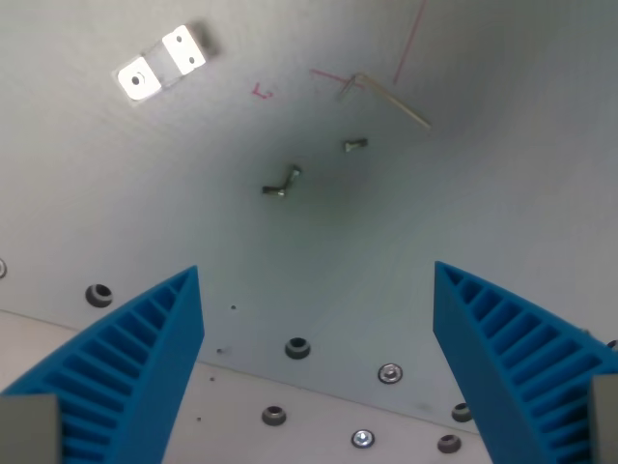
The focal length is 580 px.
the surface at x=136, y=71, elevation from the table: 20 mm
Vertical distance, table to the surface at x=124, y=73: 19 mm
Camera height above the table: 355 mm
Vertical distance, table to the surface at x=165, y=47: 27 mm
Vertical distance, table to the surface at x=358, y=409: 0 mm
